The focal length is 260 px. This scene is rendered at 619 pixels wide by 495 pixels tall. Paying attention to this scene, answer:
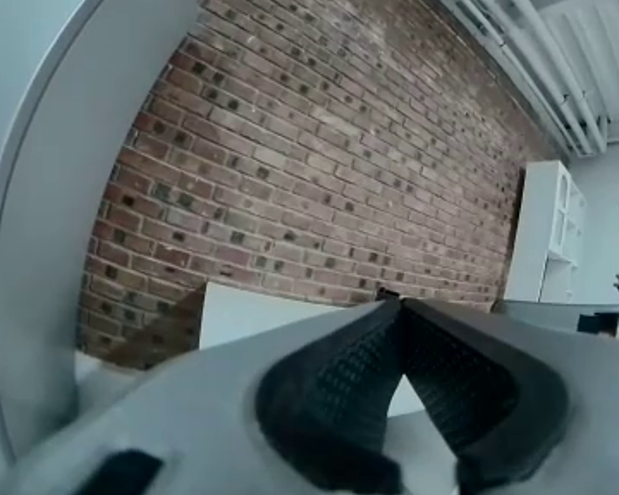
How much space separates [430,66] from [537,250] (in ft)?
4.638

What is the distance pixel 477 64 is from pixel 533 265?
146.5 centimetres

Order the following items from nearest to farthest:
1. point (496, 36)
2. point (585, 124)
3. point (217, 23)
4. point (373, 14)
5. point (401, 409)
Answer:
point (401, 409) → point (217, 23) → point (373, 14) → point (496, 36) → point (585, 124)

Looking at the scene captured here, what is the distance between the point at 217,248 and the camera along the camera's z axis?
95.0cm

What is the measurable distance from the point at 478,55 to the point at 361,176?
1302mm

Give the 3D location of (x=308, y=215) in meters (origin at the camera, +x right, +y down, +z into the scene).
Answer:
(-0.006, -0.121, 1.035)

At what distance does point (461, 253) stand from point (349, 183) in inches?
33.60

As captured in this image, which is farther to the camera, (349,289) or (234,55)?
(349,289)

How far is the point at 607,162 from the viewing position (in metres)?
1.489

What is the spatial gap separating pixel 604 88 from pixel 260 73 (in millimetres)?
2945

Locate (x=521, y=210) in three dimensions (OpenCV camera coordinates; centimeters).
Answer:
(150.0, -19.1, 147.2)

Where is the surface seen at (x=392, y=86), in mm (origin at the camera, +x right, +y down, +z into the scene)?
(363, -753, 1033)

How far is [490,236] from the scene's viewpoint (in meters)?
1.477

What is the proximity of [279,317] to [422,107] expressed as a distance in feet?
3.781

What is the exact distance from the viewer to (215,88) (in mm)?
825

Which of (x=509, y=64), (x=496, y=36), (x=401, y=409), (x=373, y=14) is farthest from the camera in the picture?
(x=509, y=64)

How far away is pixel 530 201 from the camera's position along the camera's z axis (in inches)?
55.68

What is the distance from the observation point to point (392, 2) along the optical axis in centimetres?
92.5

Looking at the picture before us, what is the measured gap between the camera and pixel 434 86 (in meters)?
1.108

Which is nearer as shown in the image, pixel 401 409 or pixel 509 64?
pixel 401 409

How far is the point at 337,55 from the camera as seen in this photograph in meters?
0.922

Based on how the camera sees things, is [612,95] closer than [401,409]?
No

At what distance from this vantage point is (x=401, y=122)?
1089 millimetres
